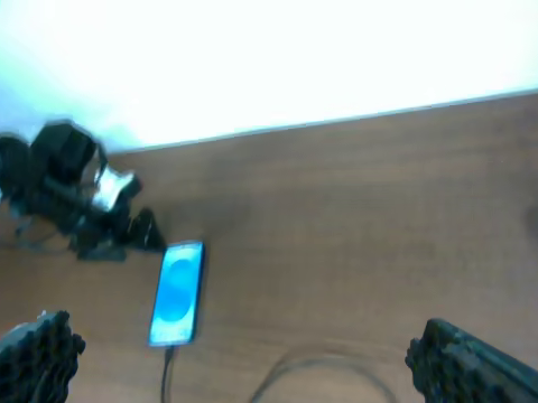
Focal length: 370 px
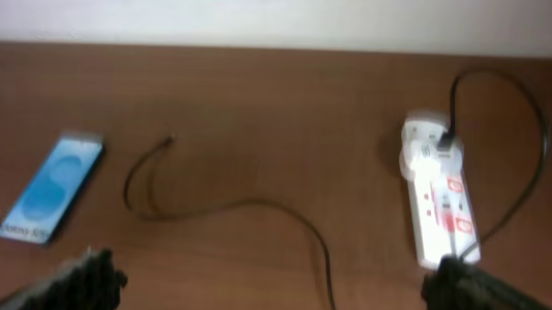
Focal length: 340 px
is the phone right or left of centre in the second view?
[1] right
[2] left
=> 2
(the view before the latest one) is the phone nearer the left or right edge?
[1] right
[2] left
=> 2
